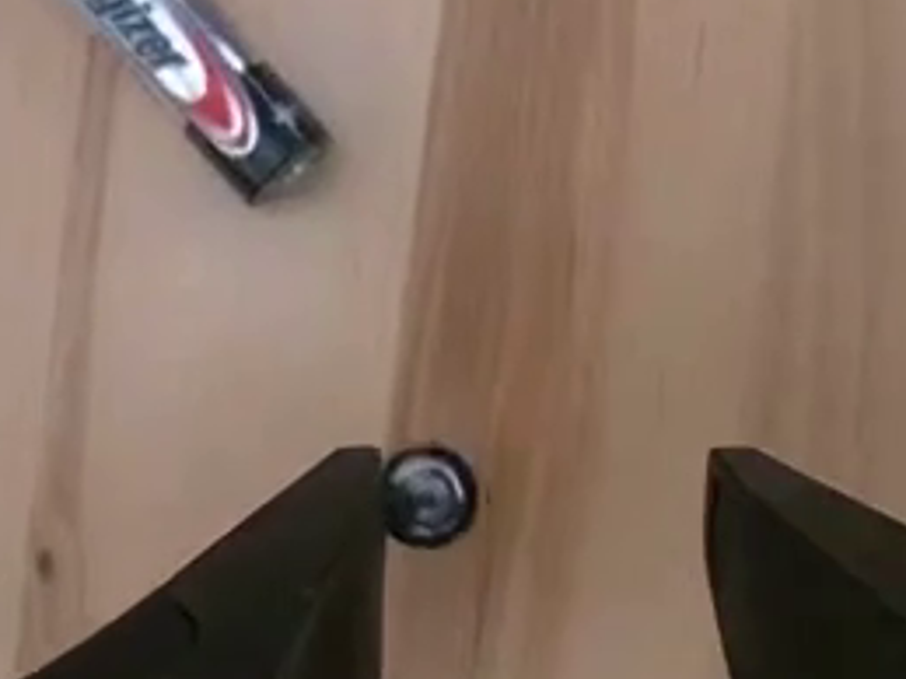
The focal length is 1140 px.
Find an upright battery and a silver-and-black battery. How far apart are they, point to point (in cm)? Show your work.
Upright battery: pixel (428, 498), depth: about 14.7 cm
Silver-and-black battery: pixel (169, 33), depth: about 14.2 cm
Difference in the image plane: about 6.7 cm
Depth difference = 14.7 - 14.2 = 0.5 cm
Straight-line distance = sqrt(difference in the image plane^2 + depth difference^2) = sqrt(6.7^2 + 0.5^2) = 6.7 cm
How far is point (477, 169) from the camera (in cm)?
14.9
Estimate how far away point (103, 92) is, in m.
0.151
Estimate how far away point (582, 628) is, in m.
0.151
